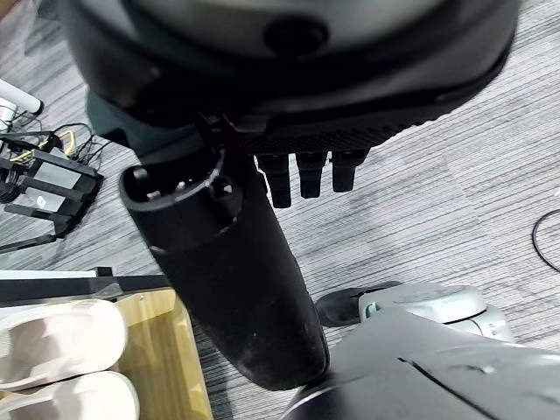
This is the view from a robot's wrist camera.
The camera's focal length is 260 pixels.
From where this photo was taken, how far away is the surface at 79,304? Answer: Approx. 36.6 cm
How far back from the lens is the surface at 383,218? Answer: Approx. 56.0 cm
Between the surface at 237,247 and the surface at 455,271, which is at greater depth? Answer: The surface at 455,271
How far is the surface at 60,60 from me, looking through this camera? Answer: Approx. 94.6 cm
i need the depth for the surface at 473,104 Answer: Approx. 55.4 cm
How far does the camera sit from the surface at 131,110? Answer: Approx. 5.4 cm
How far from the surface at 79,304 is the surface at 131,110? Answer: Approx. 42.0 cm
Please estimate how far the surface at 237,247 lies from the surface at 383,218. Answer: Approx. 54.6 cm
